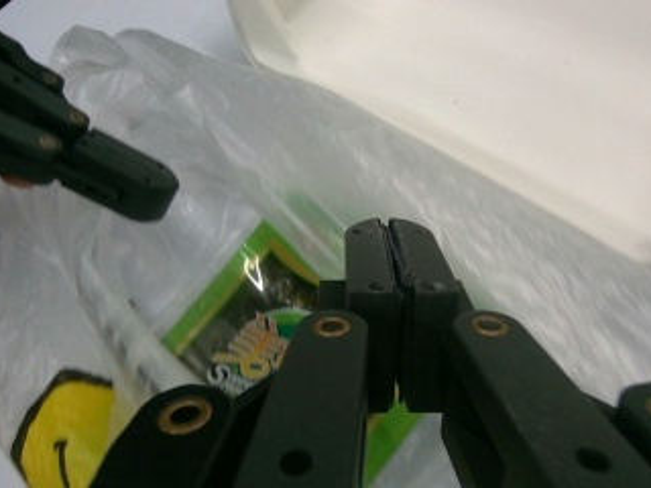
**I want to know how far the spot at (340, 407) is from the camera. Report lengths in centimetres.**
5.5 centimetres

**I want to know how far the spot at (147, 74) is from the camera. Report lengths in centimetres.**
25.3 centimetres

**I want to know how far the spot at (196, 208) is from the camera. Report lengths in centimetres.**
21.8 centimetres

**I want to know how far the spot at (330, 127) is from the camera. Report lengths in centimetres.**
20.2 centimetres

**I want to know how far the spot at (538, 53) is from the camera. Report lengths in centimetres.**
22.5 centimetres

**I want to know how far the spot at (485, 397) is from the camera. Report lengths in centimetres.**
5.9 centimetres

